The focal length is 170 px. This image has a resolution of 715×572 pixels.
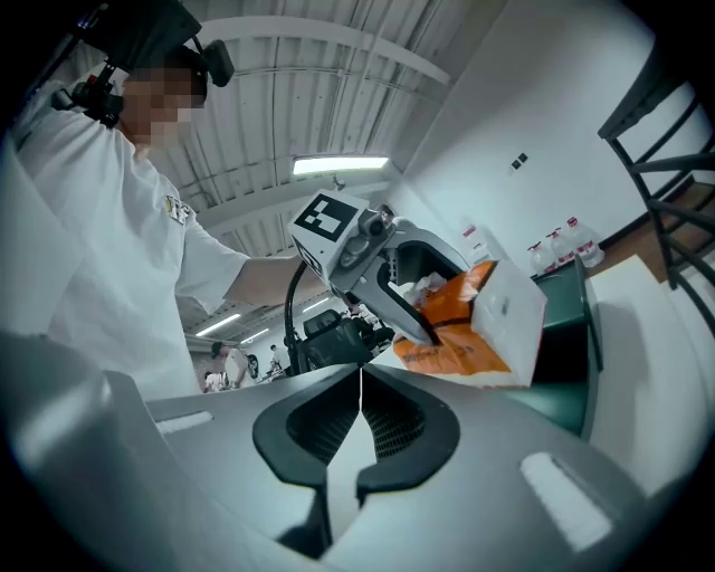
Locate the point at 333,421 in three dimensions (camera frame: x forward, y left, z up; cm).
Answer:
(7.7, 1.4, -7.6)

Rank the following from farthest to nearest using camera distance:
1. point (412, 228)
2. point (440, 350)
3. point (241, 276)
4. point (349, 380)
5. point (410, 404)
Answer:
point (241, 276)
point (412, 228)
point (440, 350)
point (349, 380)
point (410, 404)

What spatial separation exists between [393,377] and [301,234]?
148 mm

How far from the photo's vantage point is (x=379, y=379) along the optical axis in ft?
0.278

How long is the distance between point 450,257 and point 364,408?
0.531ft

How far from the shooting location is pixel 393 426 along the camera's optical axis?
0.231ft

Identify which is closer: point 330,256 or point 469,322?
point 469,322

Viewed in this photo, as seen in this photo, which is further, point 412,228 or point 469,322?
point 412,228

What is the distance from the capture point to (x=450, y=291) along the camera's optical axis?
0.430ft

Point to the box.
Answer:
(479,324)

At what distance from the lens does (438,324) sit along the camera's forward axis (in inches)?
5.12

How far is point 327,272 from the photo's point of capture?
0.536 feet

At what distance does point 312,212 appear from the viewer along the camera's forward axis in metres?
0.165

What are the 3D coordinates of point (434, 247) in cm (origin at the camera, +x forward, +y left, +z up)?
(17.4, -8.3, 4.0)

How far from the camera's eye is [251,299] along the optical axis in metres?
0.295

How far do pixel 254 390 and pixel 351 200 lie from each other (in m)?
0.178

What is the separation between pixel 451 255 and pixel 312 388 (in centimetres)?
17.7

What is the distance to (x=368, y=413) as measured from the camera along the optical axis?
0.095 m
